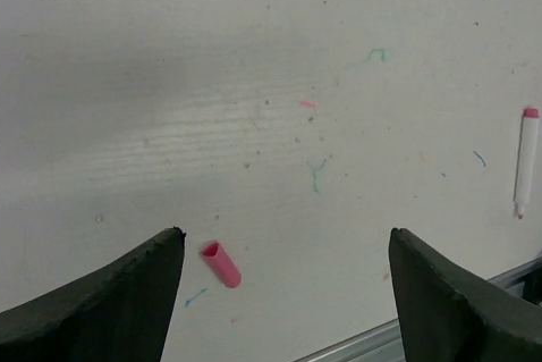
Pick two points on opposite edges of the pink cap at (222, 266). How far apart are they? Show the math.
True span ~ 3.3 cm
Edge pixels: (206, 244), (236, 286)
Span in pixels = sqrt((236 - 206)**2 + (286 - 244)**2) = 52 px
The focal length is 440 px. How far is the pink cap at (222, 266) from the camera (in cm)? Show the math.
Distance from the camera = focal length * true span / span in pixels = 440 * 3.3 / 52 = 27.9 cm
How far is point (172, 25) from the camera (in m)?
0.23
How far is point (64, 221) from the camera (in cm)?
22.5
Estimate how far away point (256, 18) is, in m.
0.25
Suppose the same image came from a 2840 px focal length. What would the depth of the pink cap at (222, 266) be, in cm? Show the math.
Distance from the camera = focal length * true span / span in pixels = 2840 * 3.3 / 52 = 180.2 cm
